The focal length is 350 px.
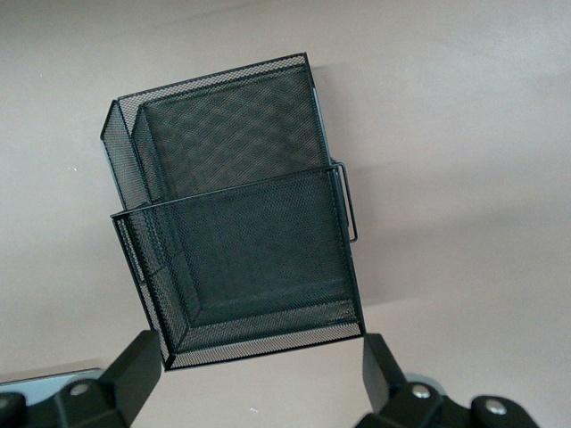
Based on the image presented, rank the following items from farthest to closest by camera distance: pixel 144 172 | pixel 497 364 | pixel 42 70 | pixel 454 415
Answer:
pixel 497 364
pixel 42 70
pixel 144 172
pixel 454 415

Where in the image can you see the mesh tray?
(241, 232)

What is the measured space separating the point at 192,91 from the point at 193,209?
16.9 cm

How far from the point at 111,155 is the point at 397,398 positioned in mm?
389

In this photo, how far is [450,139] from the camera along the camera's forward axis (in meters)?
0.49

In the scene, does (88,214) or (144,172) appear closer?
(144,172)

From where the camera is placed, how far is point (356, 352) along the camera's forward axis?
567 millimetres

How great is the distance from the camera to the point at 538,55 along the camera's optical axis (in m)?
0.46

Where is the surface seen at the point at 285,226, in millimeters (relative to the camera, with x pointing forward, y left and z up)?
(522, 3, -16)

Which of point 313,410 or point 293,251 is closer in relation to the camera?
point 293,251

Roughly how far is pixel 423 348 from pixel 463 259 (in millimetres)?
160

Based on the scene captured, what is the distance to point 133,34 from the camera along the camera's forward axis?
477mm

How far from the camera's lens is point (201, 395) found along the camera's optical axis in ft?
1.95

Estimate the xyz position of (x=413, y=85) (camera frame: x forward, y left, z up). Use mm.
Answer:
(478, -175, 181)

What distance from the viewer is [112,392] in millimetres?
112

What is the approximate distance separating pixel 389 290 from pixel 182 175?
36.4 cm

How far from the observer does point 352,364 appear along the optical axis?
1.875 feet

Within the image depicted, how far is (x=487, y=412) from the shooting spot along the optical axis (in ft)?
0.31
